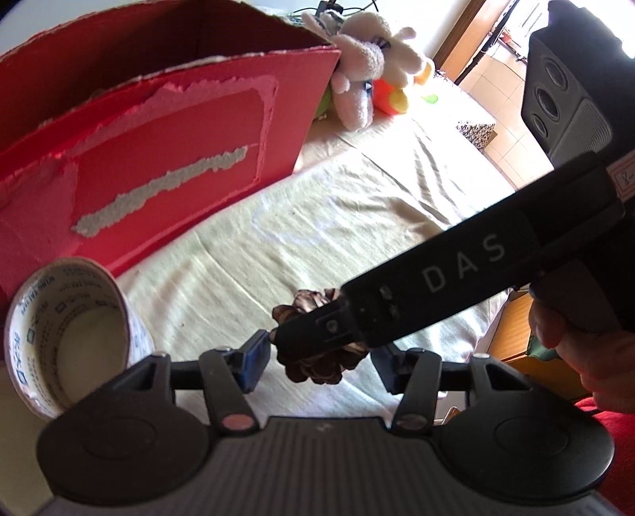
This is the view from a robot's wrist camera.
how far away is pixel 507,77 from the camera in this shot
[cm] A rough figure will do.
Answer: about 162 cm
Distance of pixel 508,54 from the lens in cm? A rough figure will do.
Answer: about 143 cm
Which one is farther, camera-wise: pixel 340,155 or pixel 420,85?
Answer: pixel 420,85
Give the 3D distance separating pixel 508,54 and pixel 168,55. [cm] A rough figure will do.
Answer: about 234 cm
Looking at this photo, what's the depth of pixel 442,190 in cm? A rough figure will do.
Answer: about 34 cm
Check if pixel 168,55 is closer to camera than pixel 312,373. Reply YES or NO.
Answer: NO
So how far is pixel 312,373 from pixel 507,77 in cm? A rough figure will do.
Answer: about 253 cm
